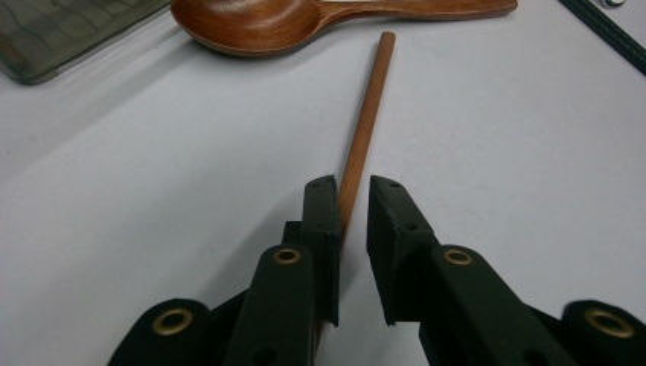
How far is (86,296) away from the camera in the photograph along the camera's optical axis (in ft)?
0.341

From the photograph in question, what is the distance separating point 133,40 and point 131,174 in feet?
0.235

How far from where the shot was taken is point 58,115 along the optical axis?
132mm

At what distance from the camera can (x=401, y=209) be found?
0.083 m

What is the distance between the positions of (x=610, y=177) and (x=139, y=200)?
0.196 m

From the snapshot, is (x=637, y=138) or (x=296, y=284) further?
(x=637, y=138)

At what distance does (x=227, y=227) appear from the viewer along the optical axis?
4.65 inches

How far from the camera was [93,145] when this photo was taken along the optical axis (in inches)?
5.01

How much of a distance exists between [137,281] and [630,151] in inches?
8.42

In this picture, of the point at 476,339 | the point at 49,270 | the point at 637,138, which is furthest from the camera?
the point at 637,138

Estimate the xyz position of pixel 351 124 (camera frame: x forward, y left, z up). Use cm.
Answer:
(14.4, -1.3, 2.5)

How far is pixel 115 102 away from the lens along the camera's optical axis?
0.449 ft

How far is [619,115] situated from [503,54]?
6.3 cm

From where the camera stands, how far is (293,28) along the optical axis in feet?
0.498

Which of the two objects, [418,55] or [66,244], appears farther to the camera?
[418,55]

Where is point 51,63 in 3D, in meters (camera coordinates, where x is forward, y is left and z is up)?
(0.135, 0.111, 0.049)

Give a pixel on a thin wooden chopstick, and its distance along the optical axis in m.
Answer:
(372, 98), 0.147 m

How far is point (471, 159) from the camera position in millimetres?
142
